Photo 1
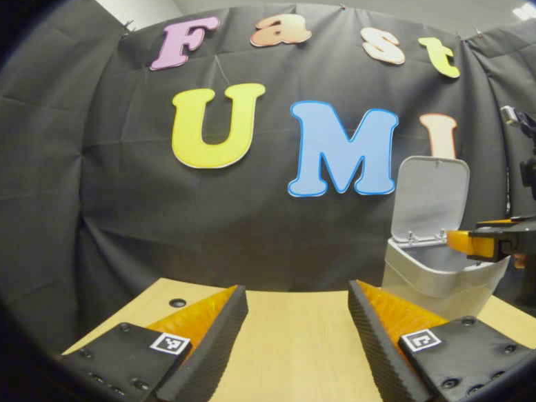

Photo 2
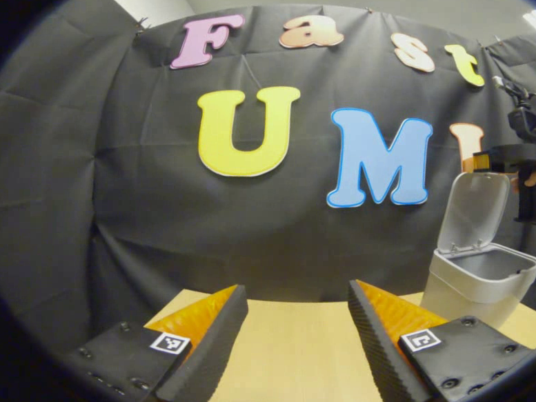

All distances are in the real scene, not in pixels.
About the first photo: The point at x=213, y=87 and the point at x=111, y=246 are 83.5 centimetres apart.
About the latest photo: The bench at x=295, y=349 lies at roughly 46.0 centimetres from the camera.
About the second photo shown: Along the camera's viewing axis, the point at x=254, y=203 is 65.7 centimetres out.
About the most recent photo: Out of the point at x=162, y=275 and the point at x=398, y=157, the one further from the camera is the point at x=162, y=275.
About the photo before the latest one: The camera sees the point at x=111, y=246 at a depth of 75.4 centimetres.
